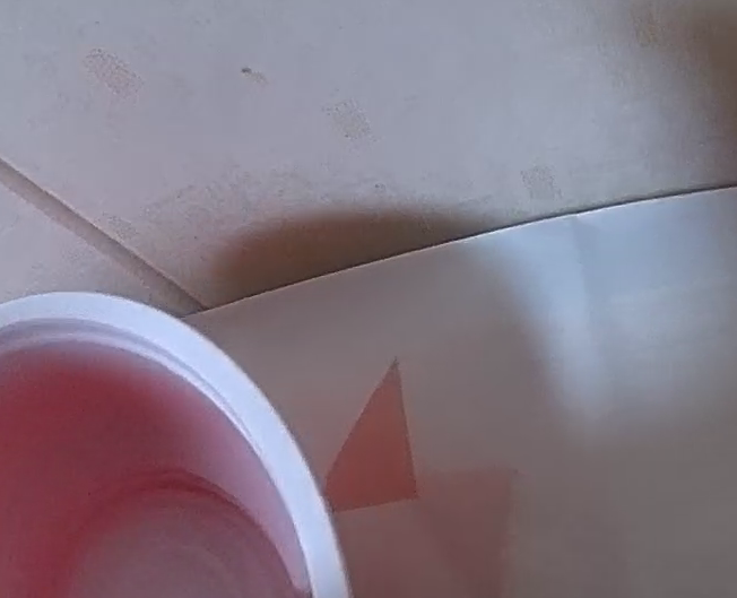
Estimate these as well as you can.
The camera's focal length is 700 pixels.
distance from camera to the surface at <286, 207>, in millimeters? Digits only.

209

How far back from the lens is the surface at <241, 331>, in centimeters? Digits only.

21.4

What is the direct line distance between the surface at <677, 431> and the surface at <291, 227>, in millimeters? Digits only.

128

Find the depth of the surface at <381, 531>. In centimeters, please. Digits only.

16.0

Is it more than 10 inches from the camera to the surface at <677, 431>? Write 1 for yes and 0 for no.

0

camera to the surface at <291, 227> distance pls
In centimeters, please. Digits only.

21.6

